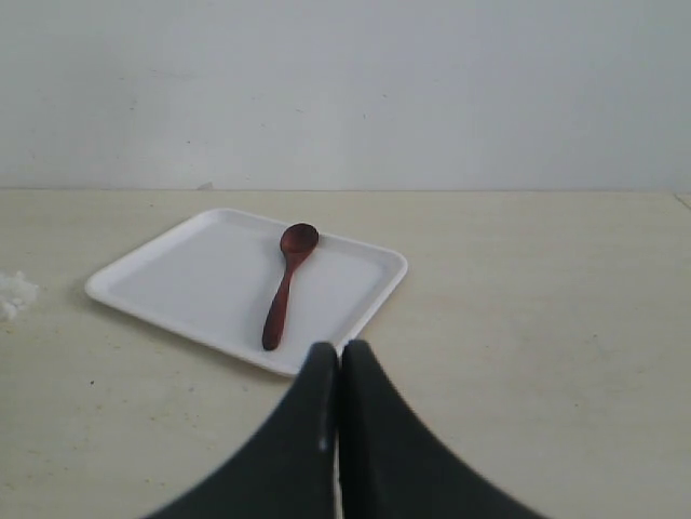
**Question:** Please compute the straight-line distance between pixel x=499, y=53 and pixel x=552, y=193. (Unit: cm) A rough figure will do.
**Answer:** 19 centimetres

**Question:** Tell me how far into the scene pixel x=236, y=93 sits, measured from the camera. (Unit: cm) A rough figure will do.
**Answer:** 63 centimetres

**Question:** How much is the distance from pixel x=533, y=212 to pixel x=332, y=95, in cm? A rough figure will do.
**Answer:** 27 centimetres

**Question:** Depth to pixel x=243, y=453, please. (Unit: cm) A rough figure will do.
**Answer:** 7 centimetres

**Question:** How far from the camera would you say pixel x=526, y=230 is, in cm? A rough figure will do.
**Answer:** 59 centimetres

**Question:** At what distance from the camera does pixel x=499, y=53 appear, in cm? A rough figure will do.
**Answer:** 59 centimetres

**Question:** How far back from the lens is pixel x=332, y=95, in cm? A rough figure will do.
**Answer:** 63 centimetres

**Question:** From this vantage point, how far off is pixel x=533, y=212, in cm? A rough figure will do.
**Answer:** 63 centimetres

